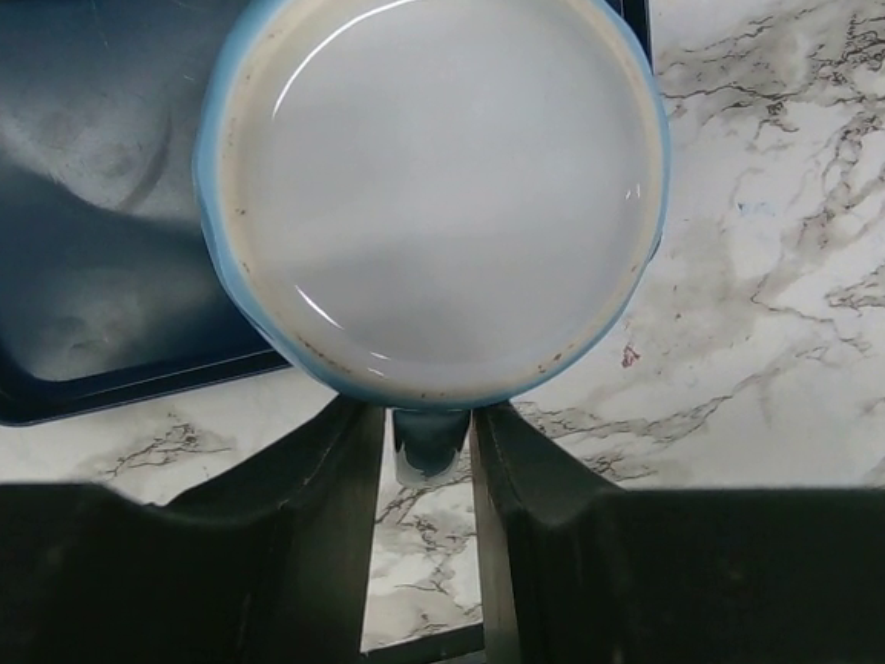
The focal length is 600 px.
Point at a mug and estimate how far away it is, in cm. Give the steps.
Position in the image: (433, 166)
Opposite edges: (256, 327), (605, 2)
Size in the image = sqrt((605 - 256)^2 + (327 - 2)^2) = 477 px
Real size: about 7.7 cm
Distance = focal length * real size / size in the image = 600 * 7.7 / 477 = 9.7 cm
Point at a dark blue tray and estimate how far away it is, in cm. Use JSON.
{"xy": [80, 243], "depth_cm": 17.2}
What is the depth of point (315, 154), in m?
0.093
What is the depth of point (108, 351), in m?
0.183
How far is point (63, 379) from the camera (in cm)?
18.4
